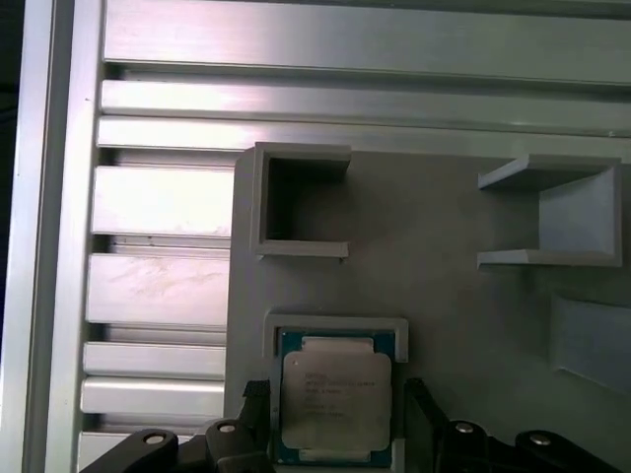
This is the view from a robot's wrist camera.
How much distance separates the camera from the spot at pixel (501, 262)?

15.0 centimeters.

At what distance from the camera does the cpu located at (335, 399) appear?

15.2 centimeters.

How far from the camera would you say the spot at pixel (446, 230) is?

17.1 centimeters.

Judge whether the spot at pixel (379, 399) lies more than 7.4 centimeters away from the camera. Write 1 for yes and 0 for no.

1

Depth of the spot at pixel (533, 425) from the viewer?

16.8 centimeters.

i need the depth for the spot at pixel (544, 31)

18.2 centimeters.

Camera distance of the spot at pixel (392, 246)?

17.0 centimeters.

